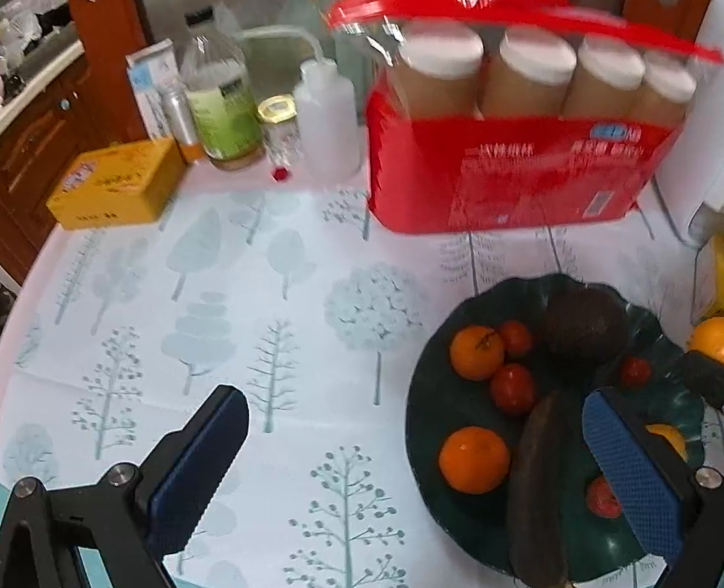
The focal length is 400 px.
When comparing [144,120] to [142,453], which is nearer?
[142,453]

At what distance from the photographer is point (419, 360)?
0.902 feet

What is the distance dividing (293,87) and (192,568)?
46.8 cm

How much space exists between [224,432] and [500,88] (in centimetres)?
25.6

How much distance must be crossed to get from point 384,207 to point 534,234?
0.15m

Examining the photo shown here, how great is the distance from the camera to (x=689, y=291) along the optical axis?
30.9cm

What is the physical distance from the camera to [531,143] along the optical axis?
0.26 meters

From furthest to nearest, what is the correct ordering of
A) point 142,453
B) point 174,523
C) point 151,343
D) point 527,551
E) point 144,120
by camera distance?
point 144,120 > point 151,343 > point 142,453 > point 527,551 > point 174,523

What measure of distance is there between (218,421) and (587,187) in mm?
341

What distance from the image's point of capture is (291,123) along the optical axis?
394 millimetres

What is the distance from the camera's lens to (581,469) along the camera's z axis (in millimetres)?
237

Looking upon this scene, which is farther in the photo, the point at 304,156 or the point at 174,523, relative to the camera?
the point at 304,156

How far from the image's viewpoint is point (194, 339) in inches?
12.95

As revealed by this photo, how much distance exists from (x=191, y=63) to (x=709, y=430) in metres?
0.61

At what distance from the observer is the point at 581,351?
0.836 ft

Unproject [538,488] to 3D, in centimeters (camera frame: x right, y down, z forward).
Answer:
(10.2, 11.8, 20.3)

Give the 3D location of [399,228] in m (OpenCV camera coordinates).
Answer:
(0.034, -0.060, 0.364)

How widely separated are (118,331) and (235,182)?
21.2 cm

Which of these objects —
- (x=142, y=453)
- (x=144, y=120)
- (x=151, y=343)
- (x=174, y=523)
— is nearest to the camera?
(x=174, y=523)

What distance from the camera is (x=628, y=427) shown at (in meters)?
0.08

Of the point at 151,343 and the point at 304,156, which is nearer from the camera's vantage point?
the point at 151,343

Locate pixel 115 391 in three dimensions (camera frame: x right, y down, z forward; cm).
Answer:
(-22.5, 8.9, 30.5)

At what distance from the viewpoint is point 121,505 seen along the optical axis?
0.06 m
